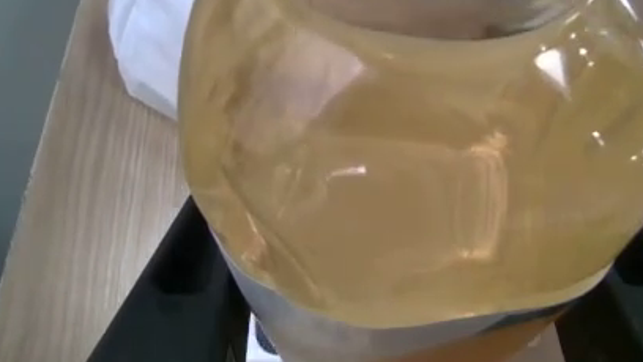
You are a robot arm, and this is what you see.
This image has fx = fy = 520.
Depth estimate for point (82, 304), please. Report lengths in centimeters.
That's 29.2 centimeters.
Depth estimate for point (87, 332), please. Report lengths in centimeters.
That's 28.6 centimeters.
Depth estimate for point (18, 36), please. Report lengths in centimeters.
That's 128.4 centimeters.
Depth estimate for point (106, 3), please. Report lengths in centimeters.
That's 43.5 centimeters.
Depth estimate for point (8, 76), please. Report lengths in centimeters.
That's 121.0 centimeters.
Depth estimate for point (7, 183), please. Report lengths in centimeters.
That's 106.2 centimeters.
